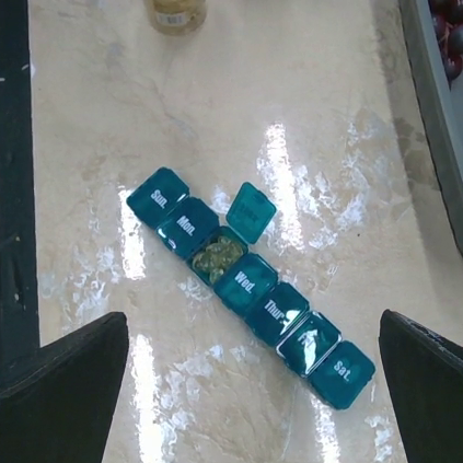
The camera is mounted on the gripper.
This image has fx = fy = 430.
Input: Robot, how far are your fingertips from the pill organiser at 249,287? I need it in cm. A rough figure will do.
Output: From the end effector fingertips to the pill organiser at 249,287 it is 14 cm.
